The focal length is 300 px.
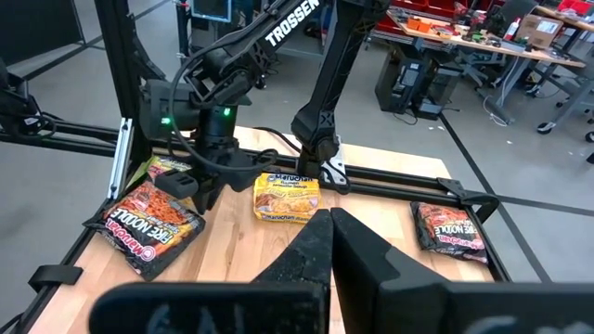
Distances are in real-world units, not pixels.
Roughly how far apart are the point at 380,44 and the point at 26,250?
169.71 inches

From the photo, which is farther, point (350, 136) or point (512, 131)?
point (512, 131)

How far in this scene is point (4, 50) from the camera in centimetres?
211.5

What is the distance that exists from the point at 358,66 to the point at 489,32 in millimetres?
1320

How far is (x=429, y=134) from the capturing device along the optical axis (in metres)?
2.613

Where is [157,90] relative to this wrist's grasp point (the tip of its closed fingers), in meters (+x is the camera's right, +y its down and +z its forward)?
(-0.186, -0.117, 0.263)

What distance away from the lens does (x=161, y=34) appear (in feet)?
10.401

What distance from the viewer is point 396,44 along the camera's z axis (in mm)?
2748

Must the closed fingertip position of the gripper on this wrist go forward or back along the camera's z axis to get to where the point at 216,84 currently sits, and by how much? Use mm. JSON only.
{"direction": "forward", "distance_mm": 291}

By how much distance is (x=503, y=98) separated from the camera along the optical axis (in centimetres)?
317.2

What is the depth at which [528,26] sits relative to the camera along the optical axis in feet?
9.029

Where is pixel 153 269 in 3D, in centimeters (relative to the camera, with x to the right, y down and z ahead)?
(-21.6, 14.9, 44.4)

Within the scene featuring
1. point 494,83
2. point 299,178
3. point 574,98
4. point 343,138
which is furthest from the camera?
point 494,83

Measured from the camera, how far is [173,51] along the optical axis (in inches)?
114.35

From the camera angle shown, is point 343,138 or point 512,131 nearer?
point 343,138

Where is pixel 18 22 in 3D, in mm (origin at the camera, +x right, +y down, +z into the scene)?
(-2029, -1060, 2159)

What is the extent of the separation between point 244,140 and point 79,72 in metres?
2.380

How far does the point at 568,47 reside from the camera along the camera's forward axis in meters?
2.924

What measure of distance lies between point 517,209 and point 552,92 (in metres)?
2.845

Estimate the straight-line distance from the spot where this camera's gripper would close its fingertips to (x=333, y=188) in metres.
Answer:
0.560

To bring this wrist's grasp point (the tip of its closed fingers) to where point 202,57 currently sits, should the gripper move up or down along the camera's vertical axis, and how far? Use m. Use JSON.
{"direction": "up", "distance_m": 0.172}

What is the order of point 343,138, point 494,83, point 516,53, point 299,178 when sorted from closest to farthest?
point 299,178
point 343,138
point 516,53
point 494,83

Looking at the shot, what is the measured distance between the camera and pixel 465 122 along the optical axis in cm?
289.5

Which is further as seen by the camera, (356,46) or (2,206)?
(2,206)

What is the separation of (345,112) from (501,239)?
4.899 feet

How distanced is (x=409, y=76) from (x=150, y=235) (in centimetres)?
261.8

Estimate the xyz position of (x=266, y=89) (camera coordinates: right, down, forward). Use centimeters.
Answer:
(-28.3, -71.1, 268.2)
